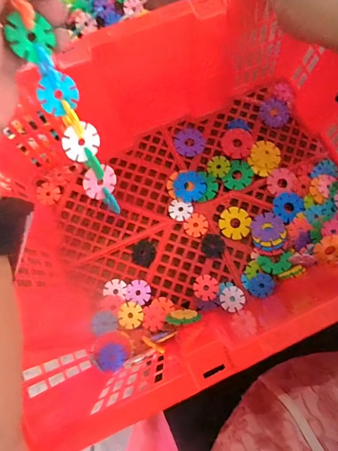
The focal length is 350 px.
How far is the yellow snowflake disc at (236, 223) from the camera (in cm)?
47.5
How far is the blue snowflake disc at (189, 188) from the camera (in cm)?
48.1
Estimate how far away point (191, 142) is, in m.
0.50
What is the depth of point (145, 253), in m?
0.46
